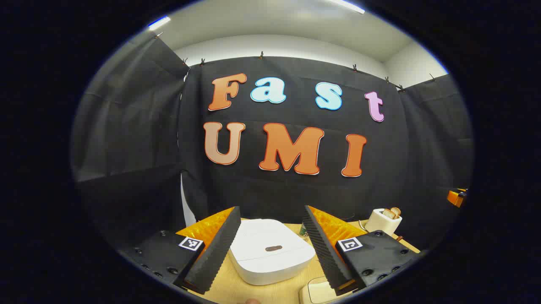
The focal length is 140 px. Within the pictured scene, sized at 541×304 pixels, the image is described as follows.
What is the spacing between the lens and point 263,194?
2.529ft

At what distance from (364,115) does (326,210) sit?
2.452 feet

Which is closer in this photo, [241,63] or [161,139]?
[161,139]

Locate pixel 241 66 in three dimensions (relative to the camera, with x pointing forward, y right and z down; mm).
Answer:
(765, -203, -703)

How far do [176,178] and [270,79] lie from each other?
39.20 inches

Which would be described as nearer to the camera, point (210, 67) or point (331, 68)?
point (331, 68)

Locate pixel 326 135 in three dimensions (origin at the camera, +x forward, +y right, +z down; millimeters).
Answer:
(724, 326, -118)

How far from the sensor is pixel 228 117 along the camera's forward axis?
30.58 inches

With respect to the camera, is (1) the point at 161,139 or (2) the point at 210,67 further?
(2) the point at 210,67

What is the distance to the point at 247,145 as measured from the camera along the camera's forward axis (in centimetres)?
76.9

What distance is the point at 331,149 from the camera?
0.725m

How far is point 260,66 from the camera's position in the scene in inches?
29.76

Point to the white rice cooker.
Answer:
(270,251)

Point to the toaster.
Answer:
(383, 219)

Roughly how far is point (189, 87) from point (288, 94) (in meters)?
0.766

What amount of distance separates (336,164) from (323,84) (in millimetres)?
581

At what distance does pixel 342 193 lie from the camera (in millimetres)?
725

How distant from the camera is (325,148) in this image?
72.7 cm

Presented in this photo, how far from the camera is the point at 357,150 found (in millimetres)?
710
